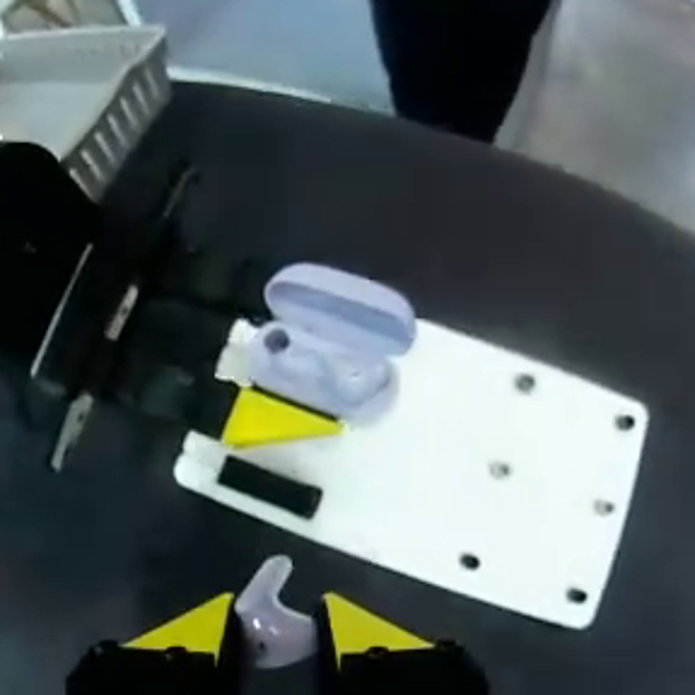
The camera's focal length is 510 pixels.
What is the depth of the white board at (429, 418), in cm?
32.8
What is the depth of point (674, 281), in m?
0.315
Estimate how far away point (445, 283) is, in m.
0.337
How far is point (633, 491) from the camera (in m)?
0.293
